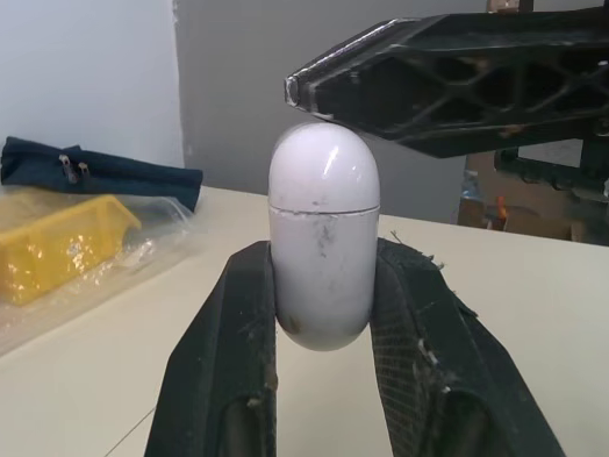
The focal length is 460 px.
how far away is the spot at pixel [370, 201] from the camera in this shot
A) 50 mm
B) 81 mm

B

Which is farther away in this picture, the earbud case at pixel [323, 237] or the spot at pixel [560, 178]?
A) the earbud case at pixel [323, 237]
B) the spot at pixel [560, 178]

B

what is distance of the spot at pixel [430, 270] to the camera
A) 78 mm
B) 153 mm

A

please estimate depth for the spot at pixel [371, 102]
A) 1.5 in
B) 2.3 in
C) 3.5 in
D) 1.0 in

C

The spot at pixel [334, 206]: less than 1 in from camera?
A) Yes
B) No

B

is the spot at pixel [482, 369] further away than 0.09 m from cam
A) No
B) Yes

A

